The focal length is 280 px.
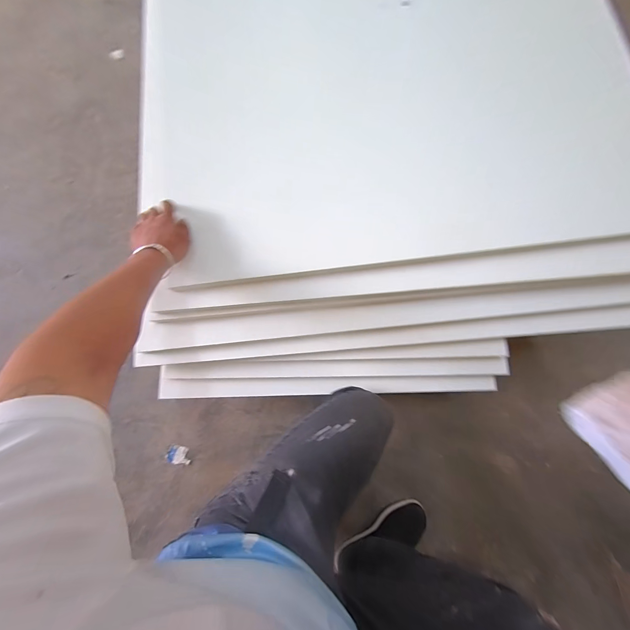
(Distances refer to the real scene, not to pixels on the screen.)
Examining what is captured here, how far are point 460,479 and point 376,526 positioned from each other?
25.1 cm

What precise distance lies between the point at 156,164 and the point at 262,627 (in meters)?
0.768

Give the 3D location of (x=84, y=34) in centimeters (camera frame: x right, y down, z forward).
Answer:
(-80.9, -98.4, 100.6)

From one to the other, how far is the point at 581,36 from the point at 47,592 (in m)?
1.211

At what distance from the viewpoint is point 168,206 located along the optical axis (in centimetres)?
53.0

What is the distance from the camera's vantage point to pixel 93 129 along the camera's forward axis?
0.939m

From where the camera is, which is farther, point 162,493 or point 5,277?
point 5,277

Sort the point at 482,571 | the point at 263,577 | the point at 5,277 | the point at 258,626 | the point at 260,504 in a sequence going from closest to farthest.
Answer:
the point at 258,626 < the point at 263,577 < the point at 260,504 < the point at 482,571 < the point at 5,277

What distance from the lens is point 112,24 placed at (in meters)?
1.012

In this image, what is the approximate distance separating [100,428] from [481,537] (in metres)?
0.880

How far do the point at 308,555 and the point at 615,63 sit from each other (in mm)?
1164

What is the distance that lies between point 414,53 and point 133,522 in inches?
54.44

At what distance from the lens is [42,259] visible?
2.811ft

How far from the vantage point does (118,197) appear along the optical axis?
925 mm

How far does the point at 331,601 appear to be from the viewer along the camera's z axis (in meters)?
0.334

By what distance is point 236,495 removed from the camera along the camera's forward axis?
0.473 m

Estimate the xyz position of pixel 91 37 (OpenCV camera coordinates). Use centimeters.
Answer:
(-78.3, -97.4, 100.3)

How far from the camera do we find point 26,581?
0.141 meters

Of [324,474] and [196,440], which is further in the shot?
[196,440]

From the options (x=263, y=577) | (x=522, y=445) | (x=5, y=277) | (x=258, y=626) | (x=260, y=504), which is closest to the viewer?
(x=258, y=626)

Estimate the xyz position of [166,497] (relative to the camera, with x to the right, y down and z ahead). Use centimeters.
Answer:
(-37.6, 46.3, 71.6)

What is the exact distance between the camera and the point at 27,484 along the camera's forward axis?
170mm
